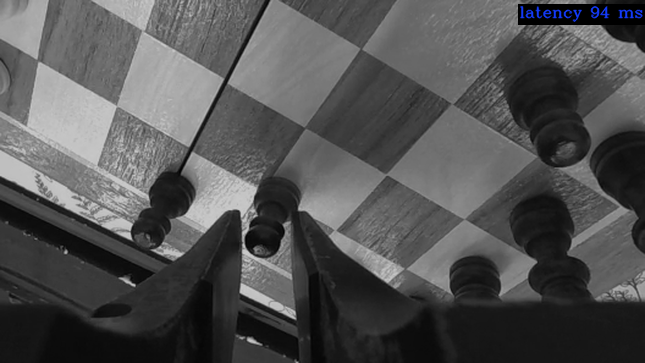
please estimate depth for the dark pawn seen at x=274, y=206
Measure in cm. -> roughly 15.7 cm
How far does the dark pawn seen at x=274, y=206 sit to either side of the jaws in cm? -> 0.4 cm right
